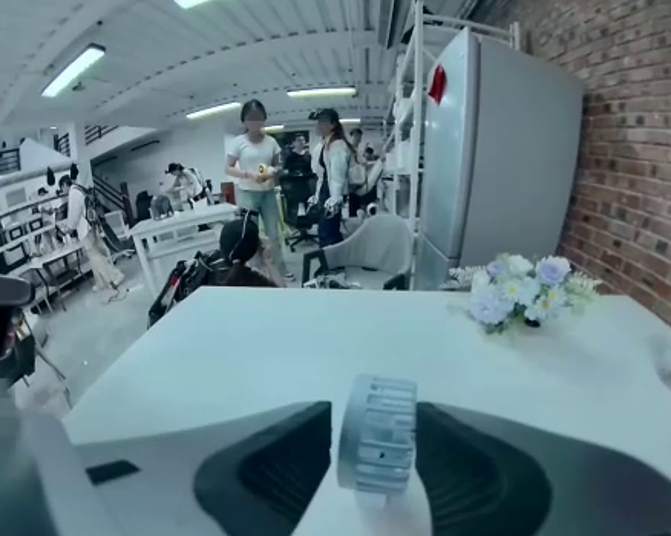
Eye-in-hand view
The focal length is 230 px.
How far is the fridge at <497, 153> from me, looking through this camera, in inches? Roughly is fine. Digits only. 26
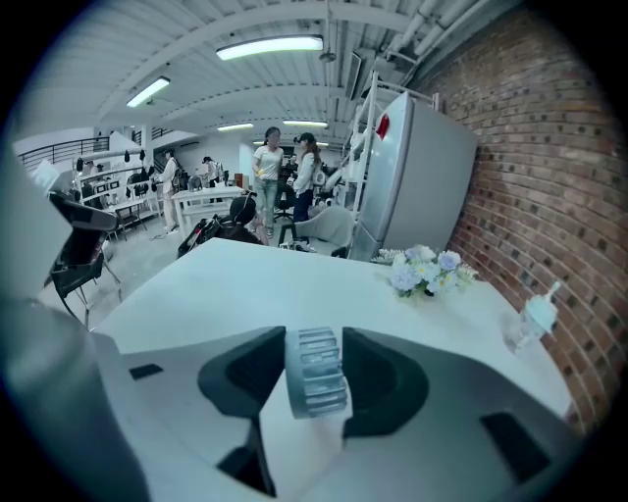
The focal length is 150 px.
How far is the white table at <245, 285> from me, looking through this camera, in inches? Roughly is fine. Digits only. 12
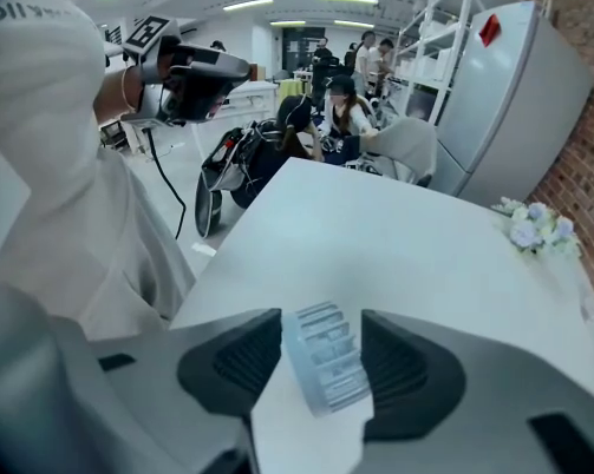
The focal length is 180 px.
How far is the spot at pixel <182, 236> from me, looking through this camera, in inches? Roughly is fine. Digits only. 51
